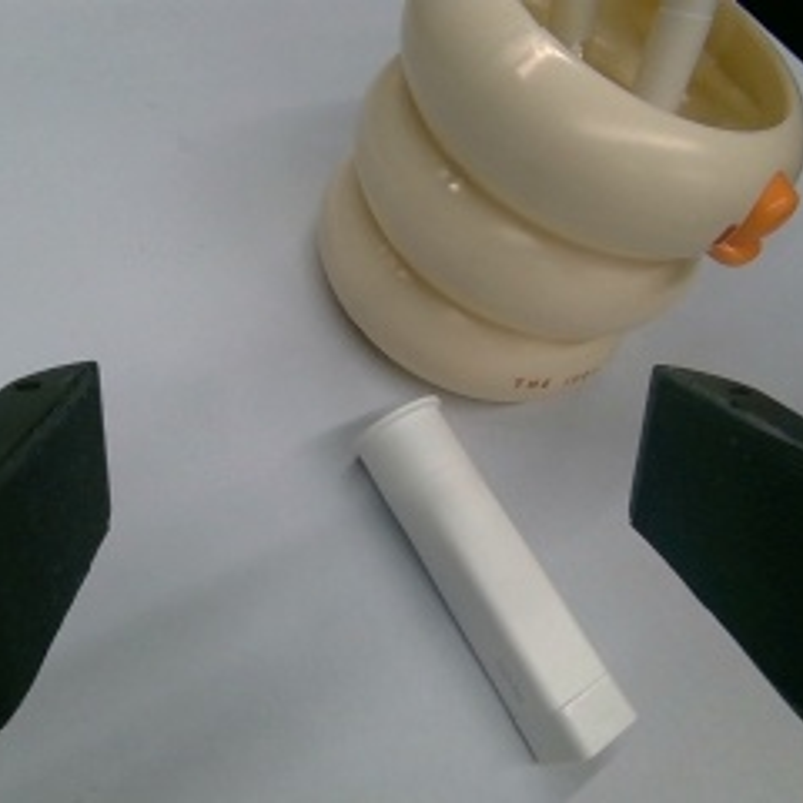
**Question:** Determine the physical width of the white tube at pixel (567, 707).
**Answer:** Around 2.4 centimetres, I'd say.

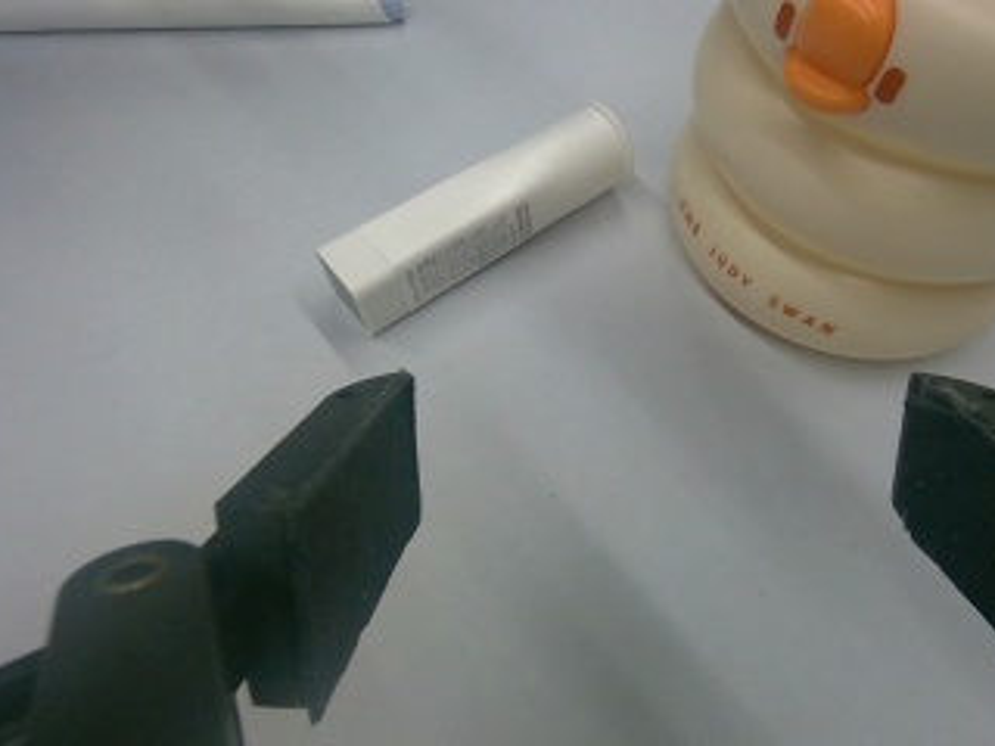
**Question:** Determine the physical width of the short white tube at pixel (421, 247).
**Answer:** Around 2.3 centimetres, I'd say.

